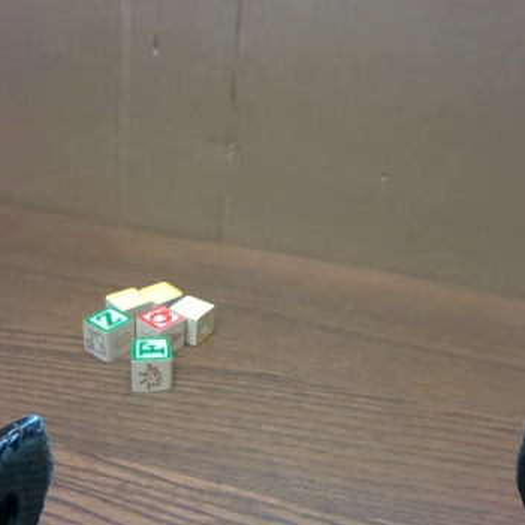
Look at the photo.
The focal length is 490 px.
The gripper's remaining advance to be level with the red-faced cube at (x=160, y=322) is 11 inches.
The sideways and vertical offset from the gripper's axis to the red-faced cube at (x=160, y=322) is 4 inches to the left and 6 inches down.
